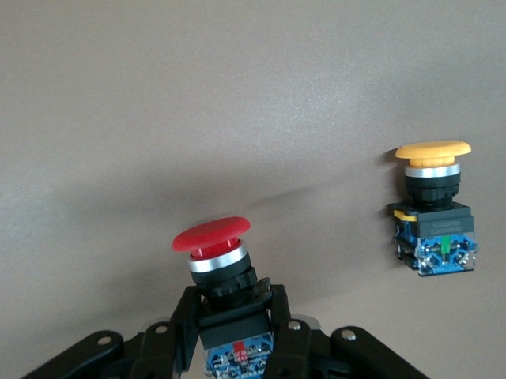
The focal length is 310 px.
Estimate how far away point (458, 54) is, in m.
0.193
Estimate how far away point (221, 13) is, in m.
0.187
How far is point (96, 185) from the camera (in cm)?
19.9
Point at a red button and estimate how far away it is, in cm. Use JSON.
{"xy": [213, 238], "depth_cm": 14.2}
